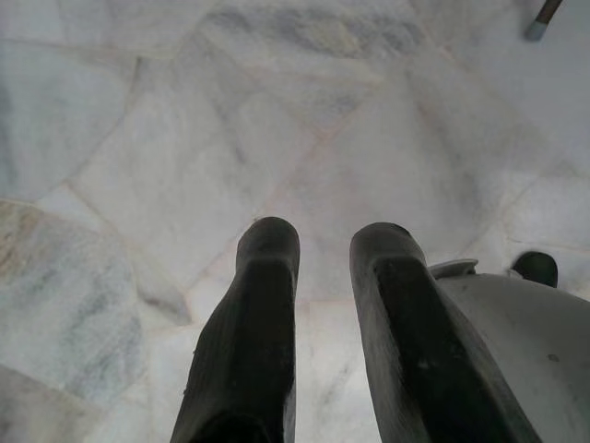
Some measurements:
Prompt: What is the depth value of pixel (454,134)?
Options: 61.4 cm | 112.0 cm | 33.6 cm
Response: 61.4 cm

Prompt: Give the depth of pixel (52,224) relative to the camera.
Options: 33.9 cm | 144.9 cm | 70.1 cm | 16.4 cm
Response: 70.1 cm

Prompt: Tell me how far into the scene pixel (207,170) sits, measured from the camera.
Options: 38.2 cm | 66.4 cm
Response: 66.4 cm

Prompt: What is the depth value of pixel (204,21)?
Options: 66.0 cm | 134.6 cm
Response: 66.0 cm

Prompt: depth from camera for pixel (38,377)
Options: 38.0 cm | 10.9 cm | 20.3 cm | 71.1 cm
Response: 71.1 cm

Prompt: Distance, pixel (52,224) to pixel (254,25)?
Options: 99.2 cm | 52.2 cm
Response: 52.2 cm

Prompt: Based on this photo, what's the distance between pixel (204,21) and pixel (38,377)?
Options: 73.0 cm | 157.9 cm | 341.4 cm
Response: 73.0 cm

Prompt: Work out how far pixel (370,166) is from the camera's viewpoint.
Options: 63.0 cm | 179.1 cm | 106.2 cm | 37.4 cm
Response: 63.0 cm

